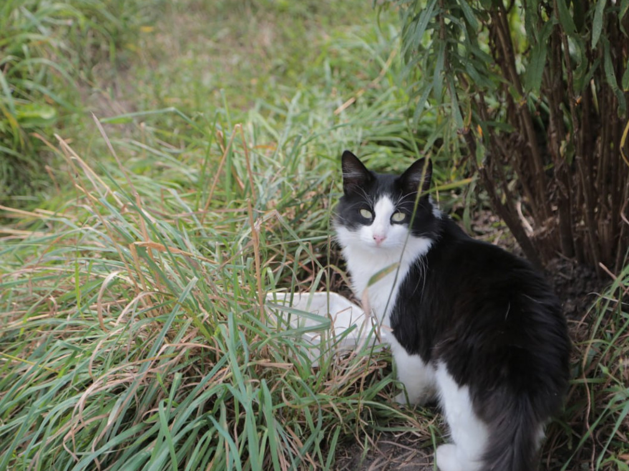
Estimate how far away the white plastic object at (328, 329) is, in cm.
184.9
